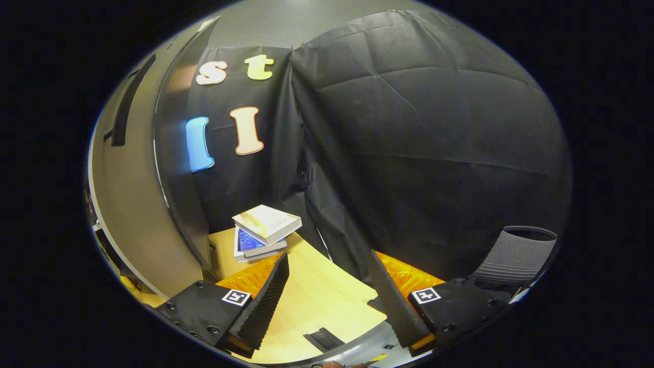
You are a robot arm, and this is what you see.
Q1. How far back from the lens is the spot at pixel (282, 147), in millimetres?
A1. 908

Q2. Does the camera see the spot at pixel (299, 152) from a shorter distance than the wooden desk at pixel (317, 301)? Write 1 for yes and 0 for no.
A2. 0

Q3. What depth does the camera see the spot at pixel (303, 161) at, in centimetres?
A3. 97.1

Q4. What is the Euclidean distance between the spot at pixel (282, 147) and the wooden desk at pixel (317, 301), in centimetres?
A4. 87.2

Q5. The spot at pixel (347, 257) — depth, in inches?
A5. 36.9

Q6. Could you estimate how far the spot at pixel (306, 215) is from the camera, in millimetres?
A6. 1006

